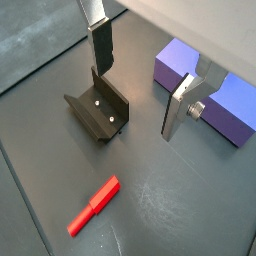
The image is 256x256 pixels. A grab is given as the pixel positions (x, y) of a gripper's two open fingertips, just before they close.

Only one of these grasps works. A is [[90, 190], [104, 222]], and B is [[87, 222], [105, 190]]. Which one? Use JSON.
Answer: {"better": "A", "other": "too_narrow"}

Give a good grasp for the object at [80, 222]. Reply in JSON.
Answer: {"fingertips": [[89, 195], [102, 219]]}

